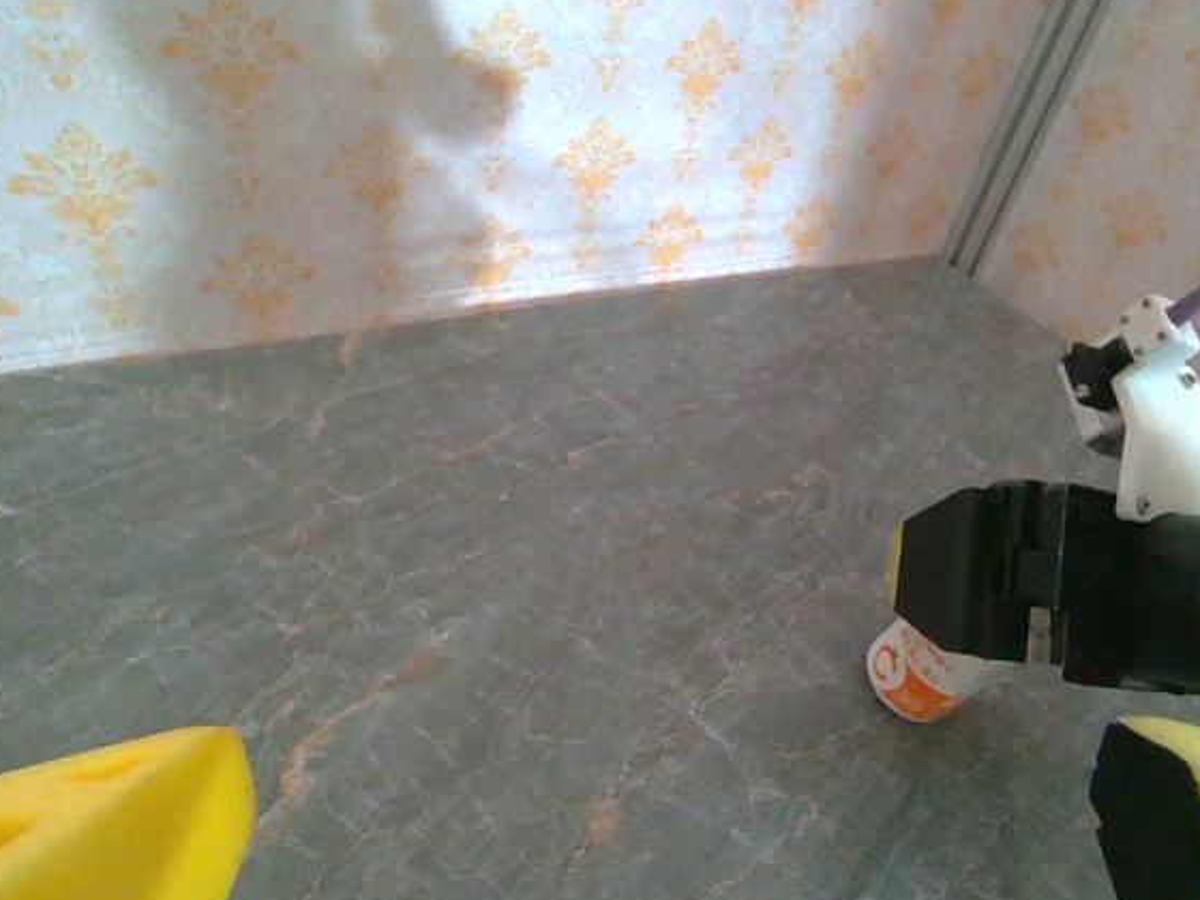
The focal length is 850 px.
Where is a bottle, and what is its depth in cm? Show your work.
Location: (920, 678)
Edge pixels: (868, 653), (968, 696)
Size in the image = √((968 - 868)² + (696 - 653)²) = 109 px
Actual size ≈ 4.5 cm
Distance = focal length · actual size / size in the image = 850 · 4.5 / 109 = 35.1 cm
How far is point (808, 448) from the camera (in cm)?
52.1
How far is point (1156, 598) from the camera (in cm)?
26.1
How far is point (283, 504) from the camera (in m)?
0.40
